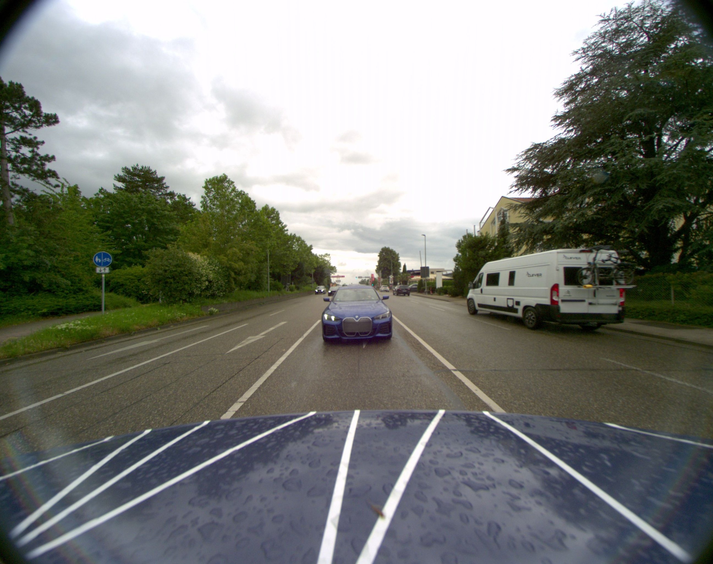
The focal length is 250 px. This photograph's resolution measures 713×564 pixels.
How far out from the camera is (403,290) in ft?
107

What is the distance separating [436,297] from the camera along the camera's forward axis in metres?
27.6

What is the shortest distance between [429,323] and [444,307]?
741 centimetres

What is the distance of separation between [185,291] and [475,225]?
965 inches

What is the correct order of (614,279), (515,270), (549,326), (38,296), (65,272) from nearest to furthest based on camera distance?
(614,279) → (549,326) → (515,270) → (38,296) → (65,272)

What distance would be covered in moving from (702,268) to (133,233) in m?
49.3

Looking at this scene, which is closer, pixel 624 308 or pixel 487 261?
pixel 624 308

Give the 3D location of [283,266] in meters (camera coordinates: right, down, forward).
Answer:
(-9.98, -2.49, 33.64)

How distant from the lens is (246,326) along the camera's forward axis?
10.7 m

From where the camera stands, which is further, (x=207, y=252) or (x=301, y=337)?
(x=207, y=252)

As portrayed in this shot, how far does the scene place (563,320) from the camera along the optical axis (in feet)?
22.1

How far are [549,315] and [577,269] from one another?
5.18 feet

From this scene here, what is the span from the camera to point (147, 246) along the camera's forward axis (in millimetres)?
33350

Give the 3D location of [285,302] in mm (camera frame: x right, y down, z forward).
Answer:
(-7675, 1848, 26527)

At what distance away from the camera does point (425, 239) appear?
122 ft

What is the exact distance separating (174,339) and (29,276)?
41.3ft

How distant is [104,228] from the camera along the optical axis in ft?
102

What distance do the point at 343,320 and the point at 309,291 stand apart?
44426 mm

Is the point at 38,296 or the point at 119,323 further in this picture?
the point at 38,296

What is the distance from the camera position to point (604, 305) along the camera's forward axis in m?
6.12

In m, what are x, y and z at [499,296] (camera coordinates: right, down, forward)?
(5.45, 0.46, 9.65)

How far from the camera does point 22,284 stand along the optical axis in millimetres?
14181

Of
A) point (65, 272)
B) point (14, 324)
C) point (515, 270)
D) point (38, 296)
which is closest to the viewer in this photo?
point (515, 270)
